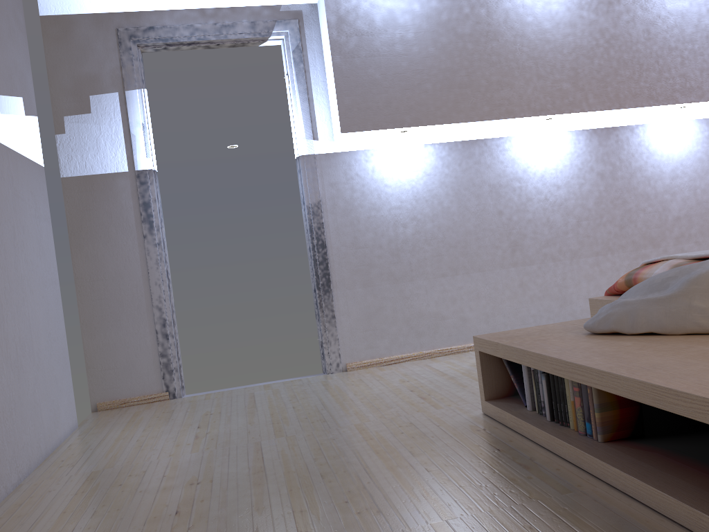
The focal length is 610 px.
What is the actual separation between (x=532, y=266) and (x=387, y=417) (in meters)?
1.82

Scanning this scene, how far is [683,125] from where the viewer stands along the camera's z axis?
412 centimetres

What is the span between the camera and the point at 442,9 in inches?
141

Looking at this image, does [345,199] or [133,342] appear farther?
[345,199]

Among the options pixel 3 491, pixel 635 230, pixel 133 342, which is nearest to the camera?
pixel 3 491

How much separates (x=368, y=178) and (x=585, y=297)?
161 centimetres

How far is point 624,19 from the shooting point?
12.5ft

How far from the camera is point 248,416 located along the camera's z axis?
2844 millimetres

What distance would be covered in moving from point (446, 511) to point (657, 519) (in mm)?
481

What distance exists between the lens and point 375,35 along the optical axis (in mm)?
3506

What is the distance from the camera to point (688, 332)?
1.86 meters

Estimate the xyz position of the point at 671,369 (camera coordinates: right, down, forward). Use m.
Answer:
(0.76, 0.25, 1.47)

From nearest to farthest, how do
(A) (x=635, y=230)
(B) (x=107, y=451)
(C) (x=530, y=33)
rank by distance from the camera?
1. (B) (x=107, y=451)
2. (C) (x=530, y=33)
3. (A) (x=635, y=230)

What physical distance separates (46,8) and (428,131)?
2257 millimetres

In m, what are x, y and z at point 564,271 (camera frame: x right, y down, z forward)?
(1.35, 0.03, 3.95)

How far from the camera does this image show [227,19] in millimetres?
3570

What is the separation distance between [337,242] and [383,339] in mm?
654

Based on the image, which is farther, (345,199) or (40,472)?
(345,199)

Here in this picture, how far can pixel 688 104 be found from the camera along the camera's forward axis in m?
3.91

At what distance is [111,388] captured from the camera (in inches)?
135

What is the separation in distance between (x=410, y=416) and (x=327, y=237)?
4.79 feet

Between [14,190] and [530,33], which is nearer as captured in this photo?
[14,190]

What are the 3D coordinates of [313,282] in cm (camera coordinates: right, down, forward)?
(-24, 10, 368)
